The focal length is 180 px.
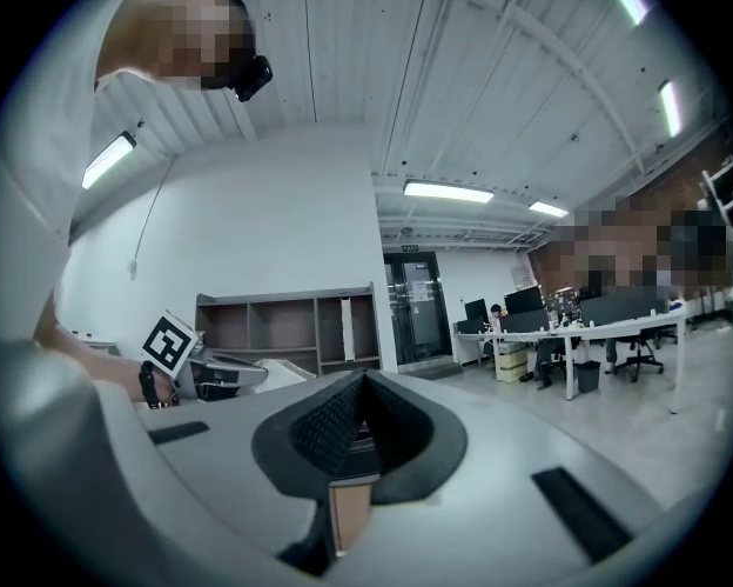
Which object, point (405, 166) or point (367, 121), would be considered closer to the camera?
point (367, 121)

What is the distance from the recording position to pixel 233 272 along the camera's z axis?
2.906 ft

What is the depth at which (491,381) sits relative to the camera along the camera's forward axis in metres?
2.400

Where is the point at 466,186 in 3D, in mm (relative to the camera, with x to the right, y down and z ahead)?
(1171, -1226, 1690)

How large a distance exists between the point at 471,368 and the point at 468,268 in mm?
2329

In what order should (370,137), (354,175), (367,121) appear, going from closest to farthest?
(354,175)
(367,121)
(370,137)

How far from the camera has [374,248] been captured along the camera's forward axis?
0.980 meters

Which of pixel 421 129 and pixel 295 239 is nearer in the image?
pixel 295 239

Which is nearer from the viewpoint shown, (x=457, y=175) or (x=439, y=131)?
(x=439, y=131)

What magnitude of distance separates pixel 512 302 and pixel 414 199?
211.1 centimetres

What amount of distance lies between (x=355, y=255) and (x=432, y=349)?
3.456 metres

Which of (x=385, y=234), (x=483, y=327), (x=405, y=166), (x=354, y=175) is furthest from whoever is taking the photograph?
(x=385, y=234)

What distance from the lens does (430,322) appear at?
3.811 m

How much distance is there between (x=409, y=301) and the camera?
12.652ft

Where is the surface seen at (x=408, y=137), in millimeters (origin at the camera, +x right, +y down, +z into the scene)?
(446, -1649, 1462)

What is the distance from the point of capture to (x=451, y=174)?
1.988m

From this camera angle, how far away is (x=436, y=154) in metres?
1.689

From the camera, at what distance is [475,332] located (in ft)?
9.631

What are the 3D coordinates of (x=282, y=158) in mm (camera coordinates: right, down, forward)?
(-655, -1038, 1081)

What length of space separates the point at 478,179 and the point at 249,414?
311.9 cm

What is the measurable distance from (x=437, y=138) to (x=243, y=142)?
1.983 meters

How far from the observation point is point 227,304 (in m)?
0.750

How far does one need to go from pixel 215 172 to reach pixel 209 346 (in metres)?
1.387
